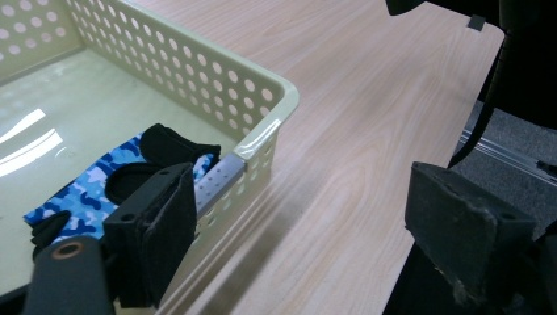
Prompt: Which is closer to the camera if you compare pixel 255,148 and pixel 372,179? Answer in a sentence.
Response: It looks like pixel 255,148 is nearer.

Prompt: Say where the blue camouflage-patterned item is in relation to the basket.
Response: The blue camouflage-patterned item is in the basket.

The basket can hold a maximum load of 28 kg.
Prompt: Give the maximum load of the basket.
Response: 28 kg

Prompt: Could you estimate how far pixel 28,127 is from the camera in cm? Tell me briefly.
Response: Somewhere near 24.4 cm.

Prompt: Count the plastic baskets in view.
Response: One

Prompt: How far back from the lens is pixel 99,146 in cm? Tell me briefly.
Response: 23.9 cm, roughly.

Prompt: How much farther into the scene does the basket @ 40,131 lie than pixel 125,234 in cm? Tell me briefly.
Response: Approximately 18.0 cm.

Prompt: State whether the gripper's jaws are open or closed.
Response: Open

